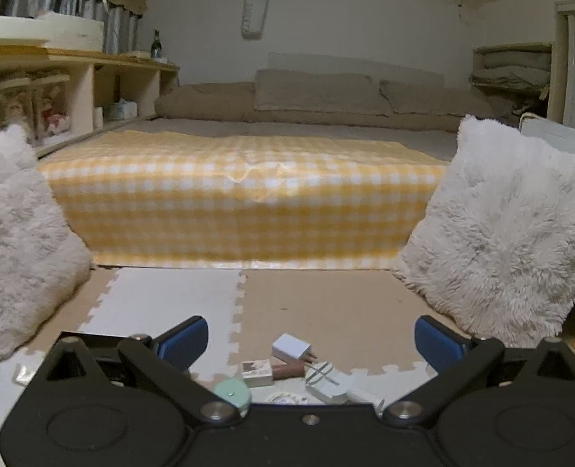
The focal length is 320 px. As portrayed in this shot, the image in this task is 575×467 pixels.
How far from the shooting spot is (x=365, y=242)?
65.2 centimetres

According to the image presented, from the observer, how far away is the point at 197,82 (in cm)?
180.4

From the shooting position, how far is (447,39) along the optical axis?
1.67 m

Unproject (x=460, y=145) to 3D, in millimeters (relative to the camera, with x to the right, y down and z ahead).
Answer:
(335, -176, 546)

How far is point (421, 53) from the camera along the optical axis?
1.74 metres

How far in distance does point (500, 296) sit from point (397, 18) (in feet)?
6.44

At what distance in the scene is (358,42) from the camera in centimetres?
172.5

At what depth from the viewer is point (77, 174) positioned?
21.85 inches

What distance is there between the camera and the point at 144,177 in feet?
1.84

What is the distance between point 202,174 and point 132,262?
0.909 feet

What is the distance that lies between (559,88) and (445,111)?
0.71m

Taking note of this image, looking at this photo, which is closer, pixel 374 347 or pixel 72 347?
pixel 72 347

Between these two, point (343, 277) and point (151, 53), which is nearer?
point (343, 277)

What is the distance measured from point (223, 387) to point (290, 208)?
33.7 centimetres

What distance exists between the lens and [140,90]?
147.8 cm

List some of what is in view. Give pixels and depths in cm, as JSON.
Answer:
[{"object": "yellow checked cover", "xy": [243, 206], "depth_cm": 58.3}, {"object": "small cream box", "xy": [256, 372], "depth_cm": 39.2}, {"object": "white plug adapter", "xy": [291, 345], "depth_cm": 43.7}, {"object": "brown stick", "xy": [289, 368], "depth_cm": 40.3}, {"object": "mint round lid", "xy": [232, 394], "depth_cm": 36.4}]

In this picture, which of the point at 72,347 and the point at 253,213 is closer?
the point at 72,347

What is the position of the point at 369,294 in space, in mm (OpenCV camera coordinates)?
(156, 116, 590)
